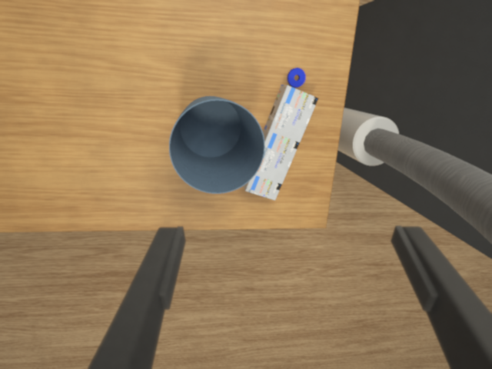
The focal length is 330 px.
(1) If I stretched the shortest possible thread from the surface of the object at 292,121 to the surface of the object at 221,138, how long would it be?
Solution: 1.3 inches
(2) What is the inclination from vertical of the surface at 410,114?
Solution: 0 deg
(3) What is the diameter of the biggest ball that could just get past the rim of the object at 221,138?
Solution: 4.6 inches
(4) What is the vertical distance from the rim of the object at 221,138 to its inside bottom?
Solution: 6.4 inches
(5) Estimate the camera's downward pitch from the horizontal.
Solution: 69 deg
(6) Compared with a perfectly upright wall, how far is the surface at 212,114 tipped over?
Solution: 90 deg
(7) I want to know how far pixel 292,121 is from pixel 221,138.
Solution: 4.9 inches
